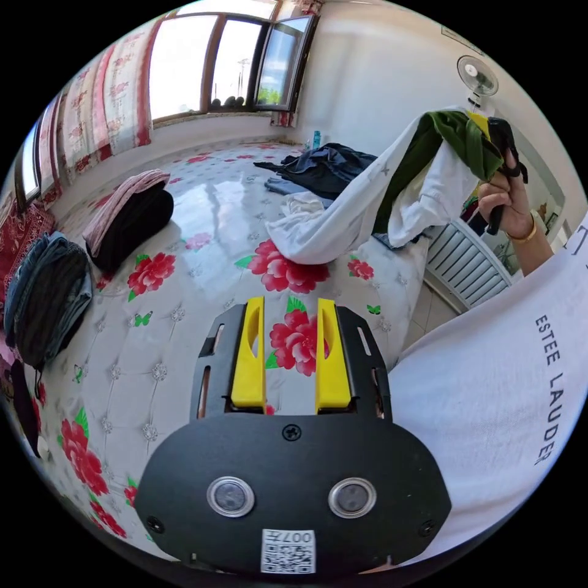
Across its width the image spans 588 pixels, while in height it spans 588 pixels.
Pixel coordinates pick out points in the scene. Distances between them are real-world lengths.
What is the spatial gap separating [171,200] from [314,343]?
0.642 meters

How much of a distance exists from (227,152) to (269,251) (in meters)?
1.468

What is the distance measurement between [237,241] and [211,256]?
3.61 inches

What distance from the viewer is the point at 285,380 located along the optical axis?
0.287m

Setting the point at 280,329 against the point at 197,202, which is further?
the point at 197,202

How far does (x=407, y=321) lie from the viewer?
41.7 cm

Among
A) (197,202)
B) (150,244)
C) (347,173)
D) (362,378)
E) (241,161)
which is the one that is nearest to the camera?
(362,378)

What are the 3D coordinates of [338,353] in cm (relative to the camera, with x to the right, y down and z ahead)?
(2.1, 2.7, 8.1)

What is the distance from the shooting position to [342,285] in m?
0.432

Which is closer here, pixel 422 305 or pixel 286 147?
pixel 286 147

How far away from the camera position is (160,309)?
31.6 cm

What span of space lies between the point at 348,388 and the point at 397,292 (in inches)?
18.84

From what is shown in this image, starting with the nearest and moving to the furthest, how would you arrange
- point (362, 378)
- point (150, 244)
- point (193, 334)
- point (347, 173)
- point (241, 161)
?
point (362, 378) < point (193, 334) < point (150, 244) < point (347, 173) < point (241, 161)

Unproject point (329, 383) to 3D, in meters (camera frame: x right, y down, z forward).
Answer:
(0.014, 0.037, 0.068)

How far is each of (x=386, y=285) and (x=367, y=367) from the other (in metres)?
0.456

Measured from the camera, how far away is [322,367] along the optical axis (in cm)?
7.5

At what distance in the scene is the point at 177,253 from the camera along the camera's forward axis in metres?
0.415

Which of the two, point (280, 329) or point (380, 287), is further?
point (380, 287)

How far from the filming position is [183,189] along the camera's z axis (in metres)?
0.653

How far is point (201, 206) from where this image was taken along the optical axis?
56.8 cm

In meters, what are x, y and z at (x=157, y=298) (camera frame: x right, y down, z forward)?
(-0.326, 0.000, 0.329)

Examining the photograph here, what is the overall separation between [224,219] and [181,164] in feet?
3.533

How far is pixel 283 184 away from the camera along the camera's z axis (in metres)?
0.734
